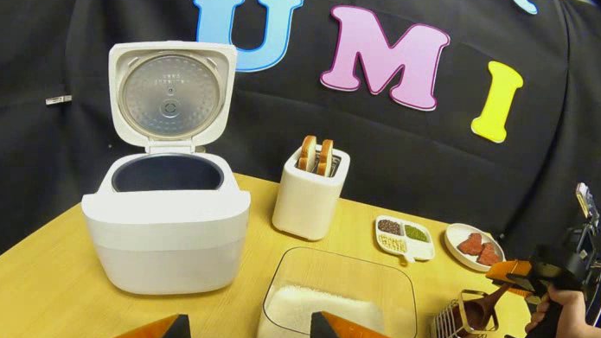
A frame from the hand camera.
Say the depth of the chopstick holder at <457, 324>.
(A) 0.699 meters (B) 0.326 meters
(B) 0.326 meters
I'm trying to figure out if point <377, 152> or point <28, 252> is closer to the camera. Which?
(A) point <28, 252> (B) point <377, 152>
(A) point <28, 252>
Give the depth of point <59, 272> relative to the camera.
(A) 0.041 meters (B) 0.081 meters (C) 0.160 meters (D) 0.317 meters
(D) 0.317 meters
